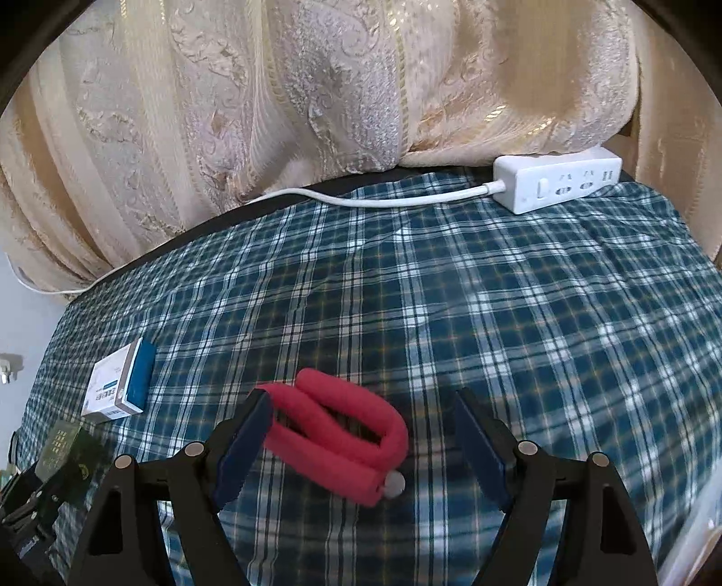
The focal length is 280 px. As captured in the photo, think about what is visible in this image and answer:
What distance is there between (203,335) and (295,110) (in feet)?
0.689

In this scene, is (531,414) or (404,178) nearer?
(531,414)

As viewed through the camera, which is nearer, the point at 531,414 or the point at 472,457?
the point at 472,457

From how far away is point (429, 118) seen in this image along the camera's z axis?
21.8 cm

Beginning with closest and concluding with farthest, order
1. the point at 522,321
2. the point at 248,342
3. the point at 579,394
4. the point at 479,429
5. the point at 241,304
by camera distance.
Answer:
the point at 479,429, the point at 579,394, the point at 522,321, the point at 248,342, the point at 241,304

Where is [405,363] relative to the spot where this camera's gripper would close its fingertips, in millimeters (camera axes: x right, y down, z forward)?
(21, -13, 12)

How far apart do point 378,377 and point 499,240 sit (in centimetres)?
13.4

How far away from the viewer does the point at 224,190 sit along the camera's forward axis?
29.7cm

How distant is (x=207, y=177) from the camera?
0.898 feet

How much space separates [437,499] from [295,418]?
0.074 m

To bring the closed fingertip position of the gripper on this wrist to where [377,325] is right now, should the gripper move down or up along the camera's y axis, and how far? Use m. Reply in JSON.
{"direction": "up", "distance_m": 0.032}

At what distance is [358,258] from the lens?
0.660ft

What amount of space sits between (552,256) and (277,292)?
203mm

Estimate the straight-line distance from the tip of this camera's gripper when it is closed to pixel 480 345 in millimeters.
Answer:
65

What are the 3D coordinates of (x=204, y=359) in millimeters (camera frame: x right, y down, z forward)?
(-115, 30, 178)

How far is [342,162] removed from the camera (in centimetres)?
25.7

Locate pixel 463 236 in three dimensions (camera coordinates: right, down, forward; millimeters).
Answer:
(75, -60, 192)

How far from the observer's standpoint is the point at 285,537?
0.095 metres

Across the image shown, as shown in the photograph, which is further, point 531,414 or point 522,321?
point 522,321

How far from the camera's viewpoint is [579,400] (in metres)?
0.102

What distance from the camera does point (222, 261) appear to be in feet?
0.843

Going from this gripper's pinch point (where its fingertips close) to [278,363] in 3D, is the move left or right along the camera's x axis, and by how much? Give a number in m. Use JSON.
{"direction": "left", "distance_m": 0.052}

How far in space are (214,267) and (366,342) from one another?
0.637ft

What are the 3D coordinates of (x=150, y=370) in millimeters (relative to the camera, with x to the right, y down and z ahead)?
(-178, 44, 180)

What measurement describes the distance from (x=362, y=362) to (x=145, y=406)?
0.582 ft

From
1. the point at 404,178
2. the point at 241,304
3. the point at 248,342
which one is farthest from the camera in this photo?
the point at 404,178

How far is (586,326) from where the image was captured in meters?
0.123
